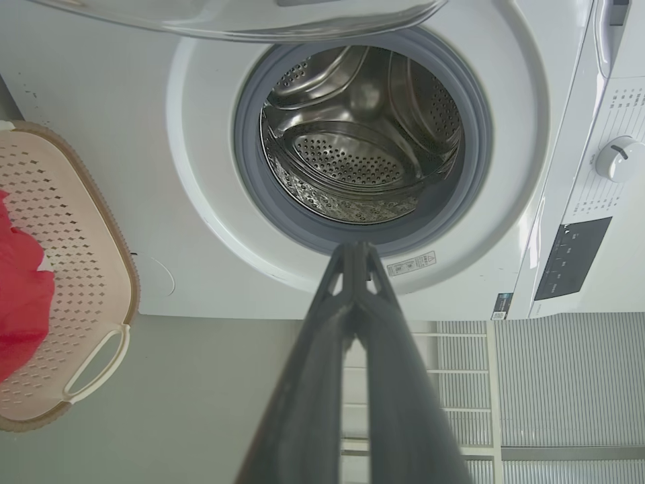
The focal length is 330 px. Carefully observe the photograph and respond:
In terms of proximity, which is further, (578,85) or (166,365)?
(166,365)

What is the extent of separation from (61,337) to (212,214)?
0.256m

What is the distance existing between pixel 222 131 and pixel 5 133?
0.218 metres

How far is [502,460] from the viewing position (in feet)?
4.823

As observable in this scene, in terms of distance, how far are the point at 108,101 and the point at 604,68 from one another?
587 mm

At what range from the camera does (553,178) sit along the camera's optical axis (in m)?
0.394

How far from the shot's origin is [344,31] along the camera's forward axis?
0.354m

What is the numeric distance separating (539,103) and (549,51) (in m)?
0.057

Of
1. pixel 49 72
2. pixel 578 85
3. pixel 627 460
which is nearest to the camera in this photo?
pixel 578 85

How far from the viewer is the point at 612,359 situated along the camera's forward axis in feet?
4.545

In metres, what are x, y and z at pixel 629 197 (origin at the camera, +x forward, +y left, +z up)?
(0.410, -0.432, 0.063)

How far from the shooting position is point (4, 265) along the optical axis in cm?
39.0

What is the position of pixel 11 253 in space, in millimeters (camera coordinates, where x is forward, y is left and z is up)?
(406, 357, -13)

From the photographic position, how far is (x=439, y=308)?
0.558 metres

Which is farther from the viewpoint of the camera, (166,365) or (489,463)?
(489,463)

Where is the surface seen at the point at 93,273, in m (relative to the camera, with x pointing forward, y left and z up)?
(0.511, 0.331, -0.046)

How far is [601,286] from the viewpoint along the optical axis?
0.515 meters

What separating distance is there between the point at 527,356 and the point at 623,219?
1405mm

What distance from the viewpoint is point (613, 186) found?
1.306 ft

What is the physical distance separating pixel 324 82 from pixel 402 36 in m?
0.381

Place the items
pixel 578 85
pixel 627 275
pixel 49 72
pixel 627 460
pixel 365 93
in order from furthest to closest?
1. pixel 627 460
2. pixel 365 93
3. pixel 627 275
4. pixel 49 72
5. pixel 578 85

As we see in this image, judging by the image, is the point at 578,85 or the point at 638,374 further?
the point at 638,374

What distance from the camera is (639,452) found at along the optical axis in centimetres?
124.2
